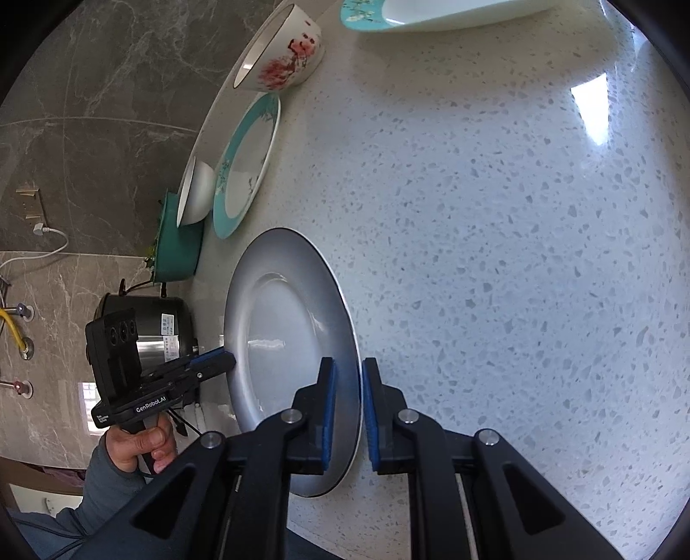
Quick sanity check: point column 481, row 105 more than 20 cm out from the camera? Reply YES or NO.
=> NO
Where along the depth axis is point column 419, row 297, counting from the camera?
=> 10.9 cm
I'd like the distance from the camera to point column 489, row 154.
=> 8.3 cm
Please report the distance between the lens and point column 264, row 248.
=> 18.9 cm
From where the camera stands, is point column 464, row 327 or point column 322, row 496 closer?
=> Point column 464, row 327
Depth to point column 362, row 83, please.
=> 13.9 cm
How far are point column 489, row 154 and point column 464, row 327 from each other?
=> 7.2 cm
What distance is there between point column 481, row 105 and point column 362, row 83?
=> 10.0 cm
